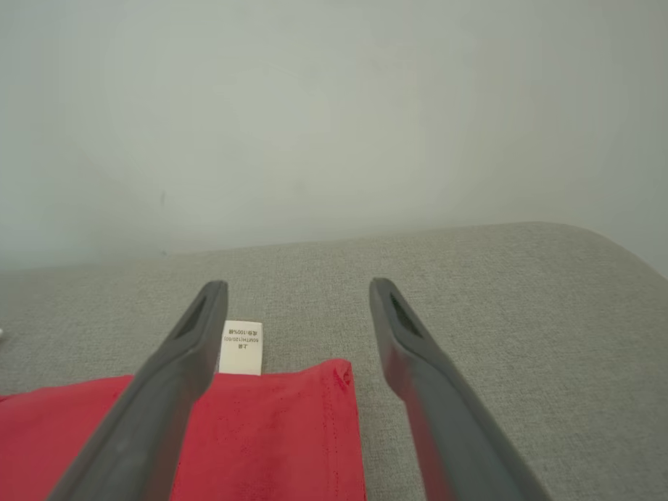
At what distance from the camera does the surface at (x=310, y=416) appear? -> around 186 mm
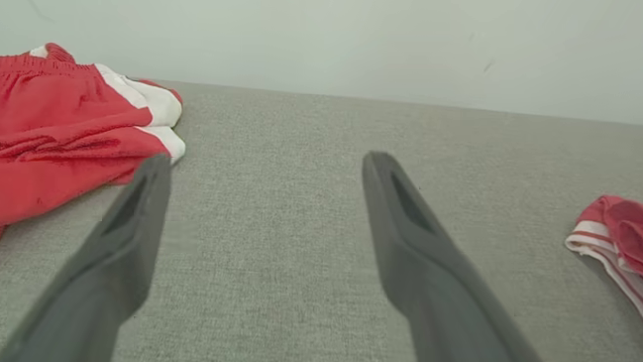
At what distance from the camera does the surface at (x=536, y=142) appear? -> around 423 mm
